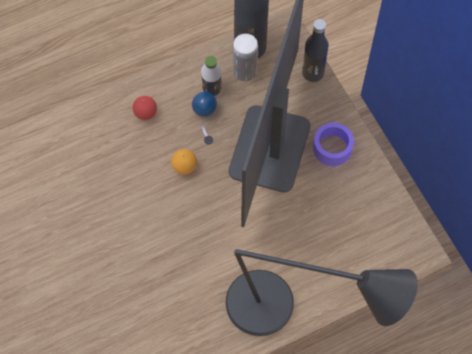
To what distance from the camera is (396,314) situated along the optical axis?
2.115 metres

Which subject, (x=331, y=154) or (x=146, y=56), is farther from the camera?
(x=146, y=56)

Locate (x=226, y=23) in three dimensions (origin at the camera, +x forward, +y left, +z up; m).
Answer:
(3.745, 0.036, 0.552)

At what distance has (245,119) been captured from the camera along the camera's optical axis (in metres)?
2.701

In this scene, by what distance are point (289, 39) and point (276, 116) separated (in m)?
0.182

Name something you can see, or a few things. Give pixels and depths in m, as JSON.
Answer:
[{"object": "bottle", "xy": [212, 77], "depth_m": 2.637}]

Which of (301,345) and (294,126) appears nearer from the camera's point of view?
(294,126)

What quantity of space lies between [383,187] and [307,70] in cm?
36.8

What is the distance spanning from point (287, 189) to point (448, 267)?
1.441ft

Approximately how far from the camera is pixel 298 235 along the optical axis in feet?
8.455

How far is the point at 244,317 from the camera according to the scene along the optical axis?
2470 millimetres

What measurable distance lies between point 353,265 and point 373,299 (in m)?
0.423

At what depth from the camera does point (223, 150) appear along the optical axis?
267.4 centimetres

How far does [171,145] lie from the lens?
268.0 centimetres

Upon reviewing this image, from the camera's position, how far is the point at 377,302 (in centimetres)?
212.1

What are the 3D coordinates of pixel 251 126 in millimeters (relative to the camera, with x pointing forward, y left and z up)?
(2693, -41, 130)

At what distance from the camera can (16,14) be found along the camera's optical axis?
3758 mm

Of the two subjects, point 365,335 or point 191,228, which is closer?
point 191,228
